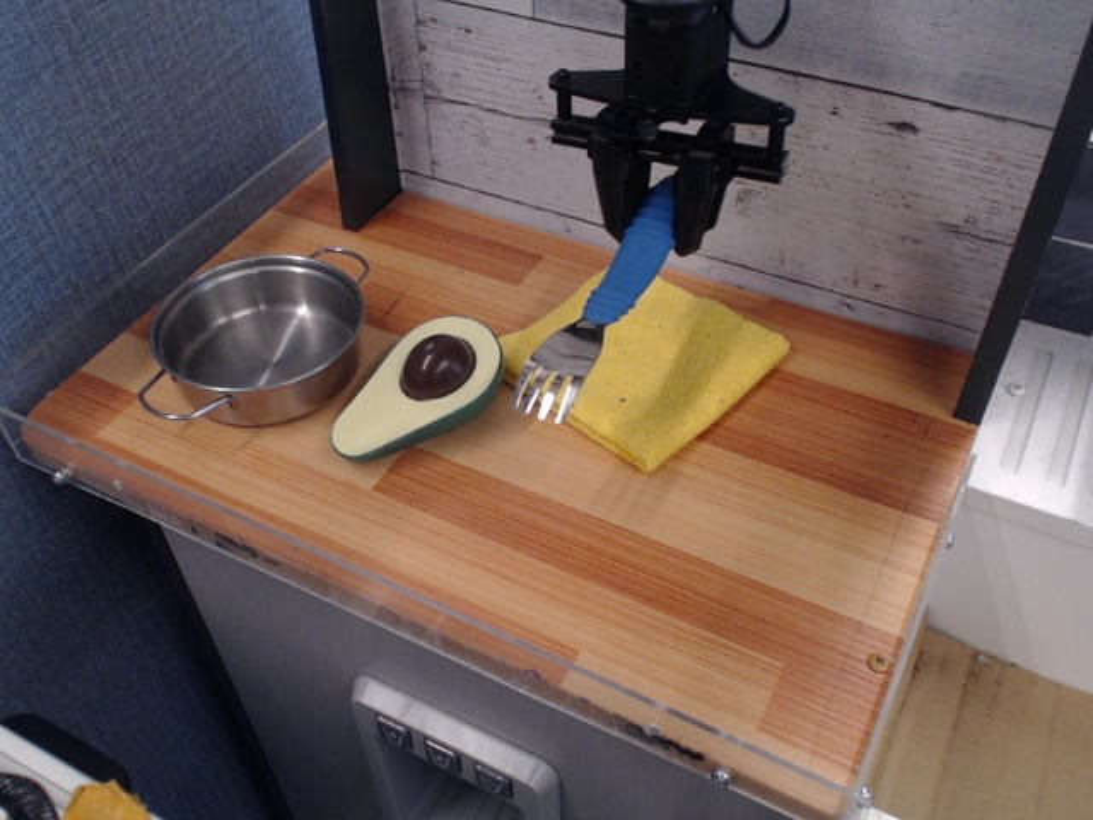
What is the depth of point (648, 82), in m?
0.405
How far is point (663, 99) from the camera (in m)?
0.407
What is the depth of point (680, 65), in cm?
39.4
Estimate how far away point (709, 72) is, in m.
0.412
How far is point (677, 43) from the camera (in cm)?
38.9
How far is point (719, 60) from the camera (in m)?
0.420
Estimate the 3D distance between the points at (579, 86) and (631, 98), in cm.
2.6
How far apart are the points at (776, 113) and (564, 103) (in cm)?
9.0
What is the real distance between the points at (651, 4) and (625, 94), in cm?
4.9
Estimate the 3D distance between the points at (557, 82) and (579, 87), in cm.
1.1
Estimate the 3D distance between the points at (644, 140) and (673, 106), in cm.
2.6
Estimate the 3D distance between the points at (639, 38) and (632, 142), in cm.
4.9
